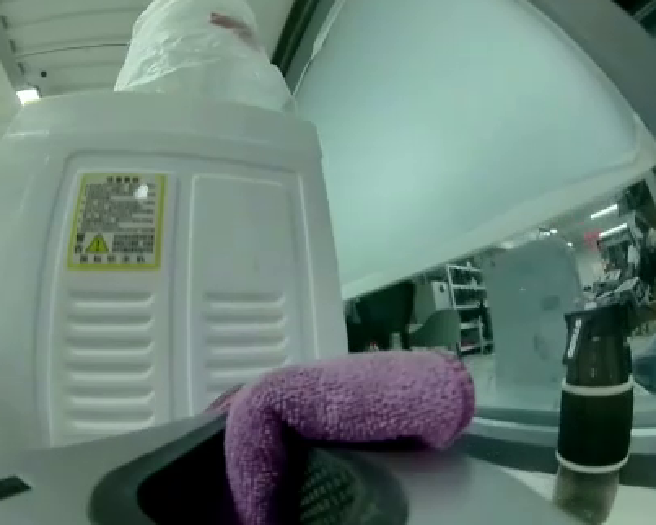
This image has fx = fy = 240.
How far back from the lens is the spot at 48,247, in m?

0.084

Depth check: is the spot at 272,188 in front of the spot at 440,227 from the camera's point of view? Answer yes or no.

Yes.

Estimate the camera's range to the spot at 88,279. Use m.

0.094

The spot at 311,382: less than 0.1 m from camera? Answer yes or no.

Yes.

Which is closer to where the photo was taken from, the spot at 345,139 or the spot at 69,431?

spot at 69,431

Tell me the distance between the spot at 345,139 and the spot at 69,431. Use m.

1.028

